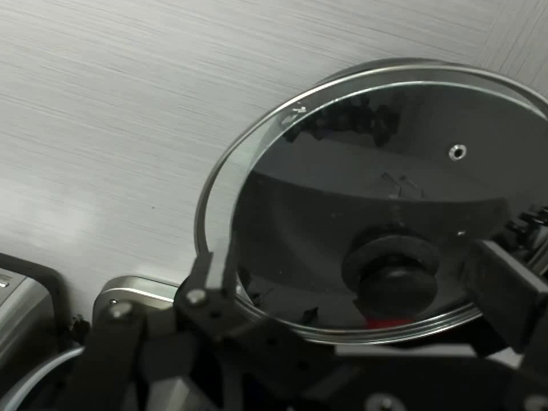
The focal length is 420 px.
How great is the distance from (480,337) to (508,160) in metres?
0.151

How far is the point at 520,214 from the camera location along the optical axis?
255mm

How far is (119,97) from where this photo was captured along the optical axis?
37.6 cm

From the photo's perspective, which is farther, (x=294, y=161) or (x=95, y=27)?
(x=95, y=27)

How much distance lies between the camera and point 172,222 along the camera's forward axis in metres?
0.444

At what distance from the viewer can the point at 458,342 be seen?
0.326 meters

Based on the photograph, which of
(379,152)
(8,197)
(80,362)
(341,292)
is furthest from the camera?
(8,197)

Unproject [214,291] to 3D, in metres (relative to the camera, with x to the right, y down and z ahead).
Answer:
(-0.017, 0.025, 0.120)

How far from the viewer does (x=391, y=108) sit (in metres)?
0.218

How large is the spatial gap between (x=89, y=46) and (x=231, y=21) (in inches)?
4.98

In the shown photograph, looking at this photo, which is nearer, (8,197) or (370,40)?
(370,40)

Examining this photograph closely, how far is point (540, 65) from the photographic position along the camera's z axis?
0.316 meters

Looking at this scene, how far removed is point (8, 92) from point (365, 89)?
0.347 metres

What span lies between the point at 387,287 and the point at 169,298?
0.303 m

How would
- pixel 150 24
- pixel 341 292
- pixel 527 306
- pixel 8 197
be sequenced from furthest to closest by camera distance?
pixel 8 197 → pixel 150 24 → pixel 341 292 → pixel 527 306

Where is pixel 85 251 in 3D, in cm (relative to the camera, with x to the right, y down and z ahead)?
(-22.0, 5.4, 48.6)

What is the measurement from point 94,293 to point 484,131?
473mm

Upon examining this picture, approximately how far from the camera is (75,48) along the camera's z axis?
35.8 centimetres

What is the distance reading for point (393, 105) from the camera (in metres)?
0.217

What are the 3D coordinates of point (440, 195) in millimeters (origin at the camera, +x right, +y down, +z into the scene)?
(97, -6, 244)

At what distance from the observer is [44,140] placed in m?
0.414

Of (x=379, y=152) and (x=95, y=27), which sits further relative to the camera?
(x=95, y=27)

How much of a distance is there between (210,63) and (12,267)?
349 mm
